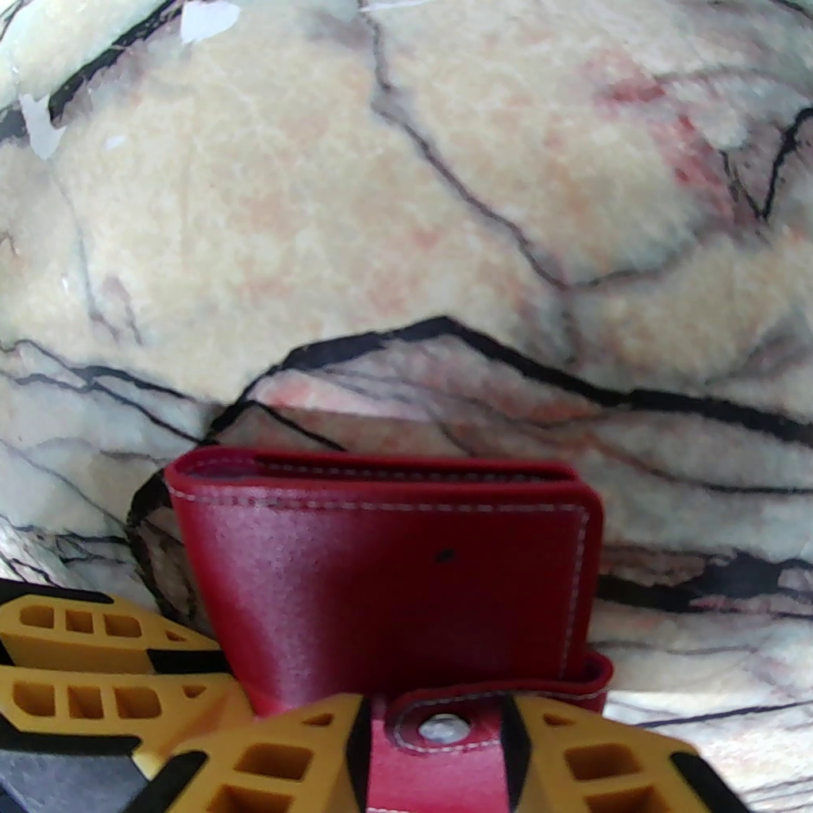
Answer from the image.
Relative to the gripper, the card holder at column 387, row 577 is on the left.
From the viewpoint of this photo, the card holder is 3 inches away.
